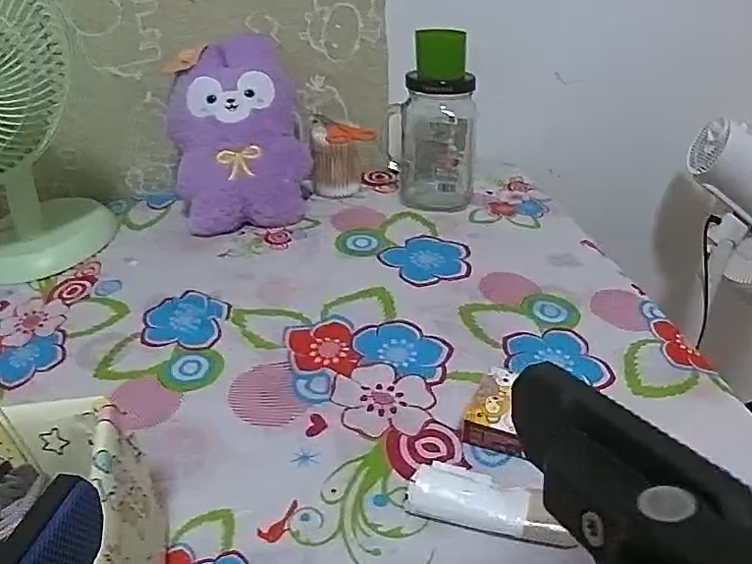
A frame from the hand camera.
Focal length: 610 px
<question>To shift a digital zoom from framing the purple plush to framing the green lid, which horizontal direction must the view pan in the image, right or left?</question>
<answer>right</answer>
<question>If the image were mirrored left-to-right, which side would the green lid be on relative to the purple plush, left or right?</question>
<answer>left</answer>
